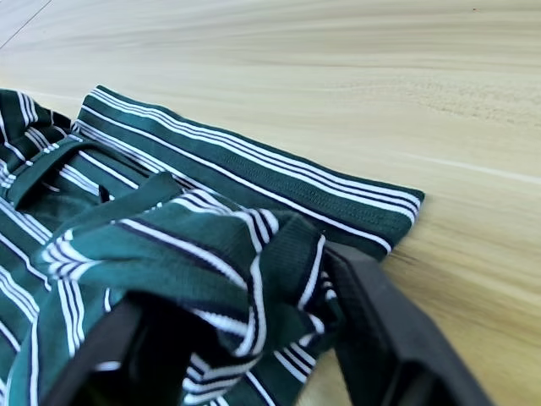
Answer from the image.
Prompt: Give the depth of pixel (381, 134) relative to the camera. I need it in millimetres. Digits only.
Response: 135

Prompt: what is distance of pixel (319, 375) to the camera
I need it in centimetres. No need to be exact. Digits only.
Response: 10

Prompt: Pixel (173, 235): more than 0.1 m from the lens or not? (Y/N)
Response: N

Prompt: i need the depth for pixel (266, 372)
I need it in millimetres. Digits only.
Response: 98

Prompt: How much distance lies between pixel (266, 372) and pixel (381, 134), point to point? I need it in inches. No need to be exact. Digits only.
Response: 5

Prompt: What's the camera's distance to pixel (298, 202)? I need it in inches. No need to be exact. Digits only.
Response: 5

